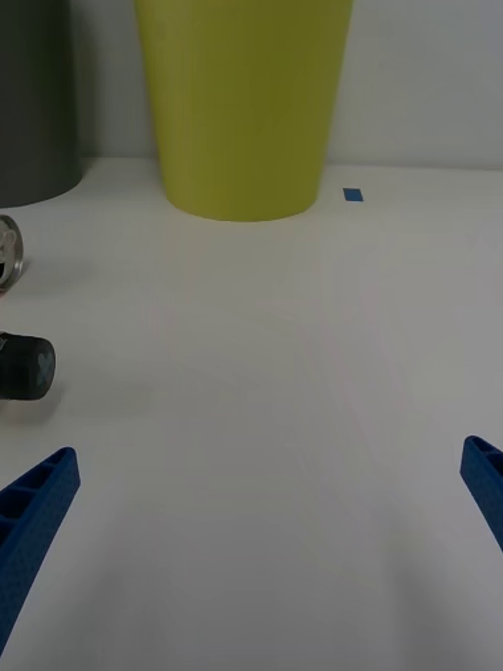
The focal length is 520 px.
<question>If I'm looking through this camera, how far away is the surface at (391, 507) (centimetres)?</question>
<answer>Approximately 23.2cm</answer>
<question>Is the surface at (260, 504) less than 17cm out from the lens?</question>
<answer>No</answer>
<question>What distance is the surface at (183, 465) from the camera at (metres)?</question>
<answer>Approximately 0.249m</answer>
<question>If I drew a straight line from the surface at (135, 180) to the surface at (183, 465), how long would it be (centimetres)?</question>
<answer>Approximately 40.0cm</answer>
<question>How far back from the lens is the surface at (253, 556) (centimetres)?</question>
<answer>Approximately 21.3cm</answer>
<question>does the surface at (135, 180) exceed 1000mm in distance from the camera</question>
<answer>No</answer>
